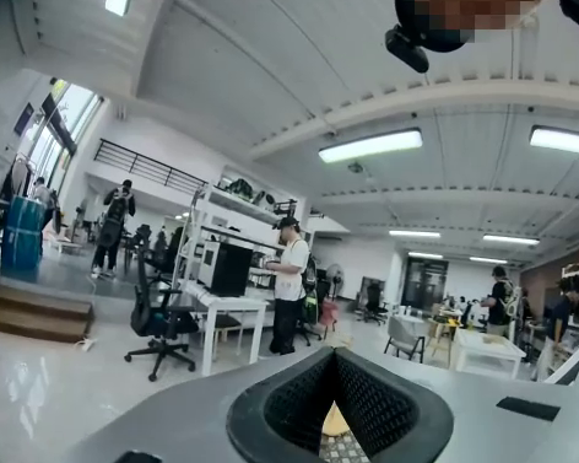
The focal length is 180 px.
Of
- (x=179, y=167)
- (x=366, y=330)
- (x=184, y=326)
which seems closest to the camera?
(x=184, y=326)

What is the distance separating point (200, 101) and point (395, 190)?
11.001 ft

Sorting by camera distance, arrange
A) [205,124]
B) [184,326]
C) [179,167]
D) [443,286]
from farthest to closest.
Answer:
[179,167], [443,286], [205,124], [184,326]

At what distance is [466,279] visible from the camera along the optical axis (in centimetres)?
406.0

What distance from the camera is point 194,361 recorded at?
4.738 ft

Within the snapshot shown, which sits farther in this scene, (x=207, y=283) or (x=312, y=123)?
(x=312, y=123)

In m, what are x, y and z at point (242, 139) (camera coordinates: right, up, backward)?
(-0.776, 1.461, -2.891)

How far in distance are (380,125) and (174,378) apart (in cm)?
324.7

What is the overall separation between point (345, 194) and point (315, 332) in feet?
9.411

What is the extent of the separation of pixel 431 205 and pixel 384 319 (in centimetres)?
341.0

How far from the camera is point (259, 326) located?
1.716 metres

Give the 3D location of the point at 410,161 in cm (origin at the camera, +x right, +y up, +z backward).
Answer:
(163.4, 104.0, -220.6)

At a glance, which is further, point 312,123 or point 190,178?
point 190,178

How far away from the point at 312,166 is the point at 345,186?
31.84 inches

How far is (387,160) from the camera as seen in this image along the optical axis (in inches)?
94.00

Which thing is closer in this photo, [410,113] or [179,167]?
[410,113]

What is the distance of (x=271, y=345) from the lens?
203.2cm

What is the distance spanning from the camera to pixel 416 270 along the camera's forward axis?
4917 millimetres

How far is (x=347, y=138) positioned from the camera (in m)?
2.247

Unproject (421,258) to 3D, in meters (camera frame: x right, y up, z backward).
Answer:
(4.180, -0.784, -4.928)

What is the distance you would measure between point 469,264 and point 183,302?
7.176 metres

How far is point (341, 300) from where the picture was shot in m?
5.314

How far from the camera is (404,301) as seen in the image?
4.898 m
